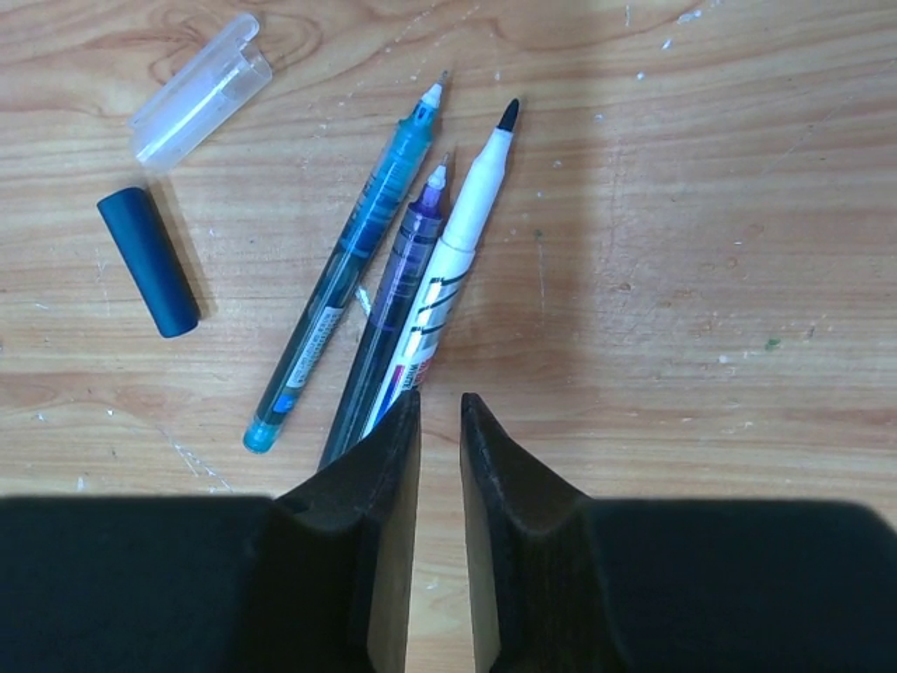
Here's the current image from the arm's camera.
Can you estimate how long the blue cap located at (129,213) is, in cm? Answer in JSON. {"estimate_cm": 4.1}
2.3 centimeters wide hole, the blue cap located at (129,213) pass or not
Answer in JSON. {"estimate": true}
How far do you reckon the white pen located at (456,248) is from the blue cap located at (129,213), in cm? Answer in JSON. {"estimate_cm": 8.7}
